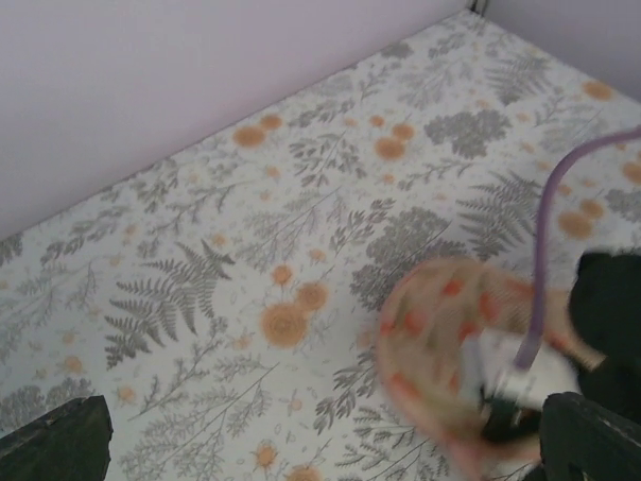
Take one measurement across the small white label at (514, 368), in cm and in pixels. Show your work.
Real span ≈ 7.6 cm
Endpoints: (463, 354), (578, 387)
Span in the image = √((578 − 463)² + (387 − 354)²) = 120 px
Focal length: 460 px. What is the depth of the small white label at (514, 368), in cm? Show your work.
Depth = focal length × real span / span in the image = 460 × 7.6 / 120 = 29.1 cm
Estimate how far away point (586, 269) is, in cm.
24.3
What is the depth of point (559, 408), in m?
0.086
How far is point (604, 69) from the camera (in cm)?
72.5
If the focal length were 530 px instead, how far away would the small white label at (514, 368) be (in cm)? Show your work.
Depth = focal length × real span / span in the image = 530 × 7.6 / 120 = 33.6 cm
